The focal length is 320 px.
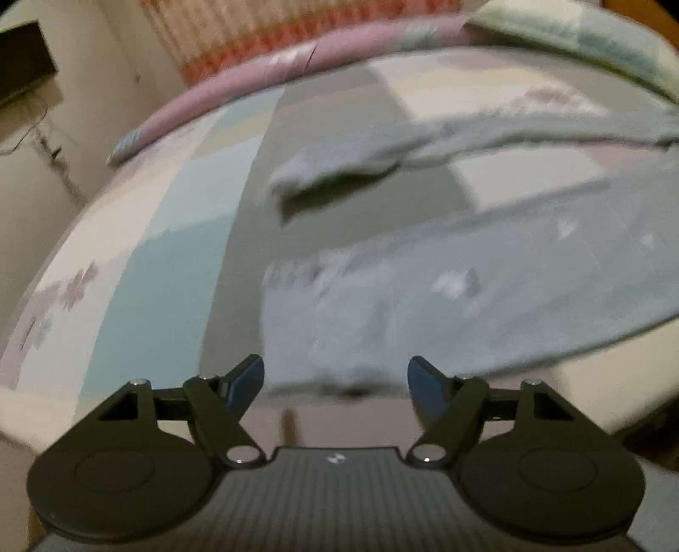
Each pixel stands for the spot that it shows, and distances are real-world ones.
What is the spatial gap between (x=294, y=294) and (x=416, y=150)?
7.89 inches

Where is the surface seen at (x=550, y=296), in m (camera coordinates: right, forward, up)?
(0.140, 0.174, -0.006)

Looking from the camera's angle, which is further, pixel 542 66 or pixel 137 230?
pixel 542 66

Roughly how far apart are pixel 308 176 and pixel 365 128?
0.596ft

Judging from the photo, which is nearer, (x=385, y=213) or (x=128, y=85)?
(x=385, y=213)

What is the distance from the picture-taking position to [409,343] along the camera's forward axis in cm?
18.7

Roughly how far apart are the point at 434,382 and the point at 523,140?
0.32 meters

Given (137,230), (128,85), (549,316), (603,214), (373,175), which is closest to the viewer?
(549,316)

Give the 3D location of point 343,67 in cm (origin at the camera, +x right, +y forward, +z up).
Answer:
(1.9, 74.5, 62.2)

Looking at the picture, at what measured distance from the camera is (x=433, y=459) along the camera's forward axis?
0.06 meters

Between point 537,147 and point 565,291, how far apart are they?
0.20 meters

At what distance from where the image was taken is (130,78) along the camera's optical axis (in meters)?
1.54

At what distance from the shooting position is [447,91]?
1.453 feet

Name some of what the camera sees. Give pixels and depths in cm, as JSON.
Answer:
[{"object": "patchwork bed", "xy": [169, 263], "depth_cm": 32.2}]

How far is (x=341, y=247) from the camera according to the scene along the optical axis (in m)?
0.26

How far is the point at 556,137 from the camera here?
27.6 cm

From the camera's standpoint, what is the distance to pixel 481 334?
176 mm

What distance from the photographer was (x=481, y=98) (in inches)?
15.81
